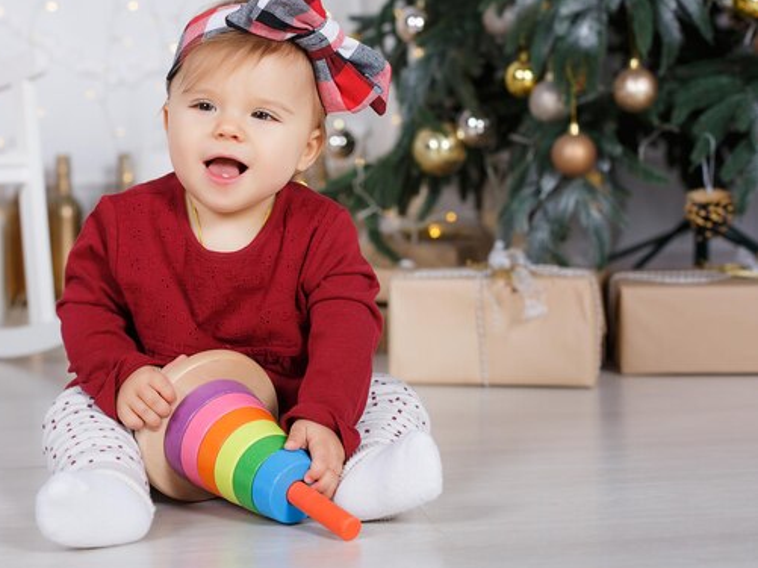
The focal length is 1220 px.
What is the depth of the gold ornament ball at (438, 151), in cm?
181.2
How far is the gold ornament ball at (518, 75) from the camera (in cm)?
173.6
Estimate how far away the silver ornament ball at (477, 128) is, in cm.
181.4
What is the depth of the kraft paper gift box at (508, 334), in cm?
157.2
